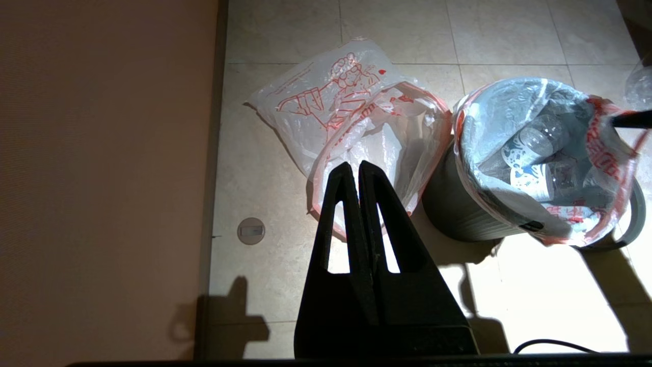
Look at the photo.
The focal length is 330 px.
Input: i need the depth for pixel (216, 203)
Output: About 76.7 cm.
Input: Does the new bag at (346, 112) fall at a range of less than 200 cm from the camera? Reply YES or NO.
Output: YES
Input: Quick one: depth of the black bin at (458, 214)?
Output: About 63.1 cm.
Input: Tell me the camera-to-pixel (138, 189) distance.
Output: The depth is 43.0 cm.
